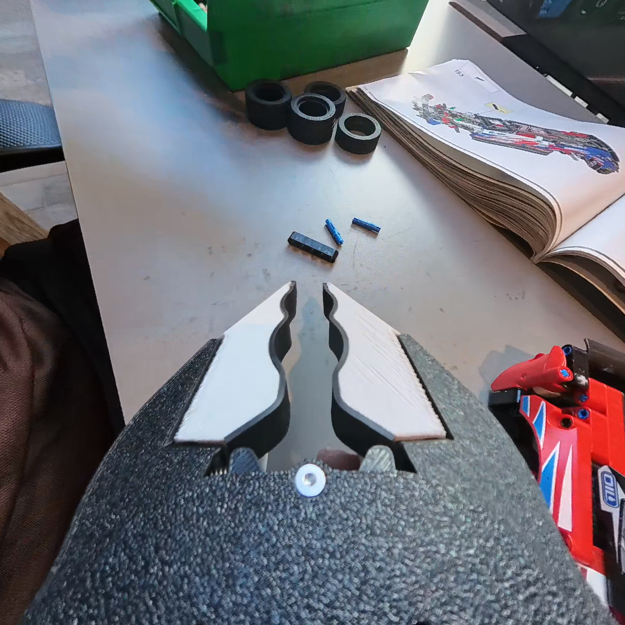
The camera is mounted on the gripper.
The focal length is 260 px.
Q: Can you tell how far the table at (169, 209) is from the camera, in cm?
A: roughly 20 cm
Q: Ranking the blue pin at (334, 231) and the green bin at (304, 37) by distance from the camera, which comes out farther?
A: the green bin
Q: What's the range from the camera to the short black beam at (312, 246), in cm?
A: roughly 20 cm
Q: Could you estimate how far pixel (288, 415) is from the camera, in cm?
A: roughly 8 cm
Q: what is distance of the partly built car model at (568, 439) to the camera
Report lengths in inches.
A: roughly 5 in
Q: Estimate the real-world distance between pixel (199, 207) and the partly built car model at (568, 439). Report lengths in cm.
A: roughly 26 cm
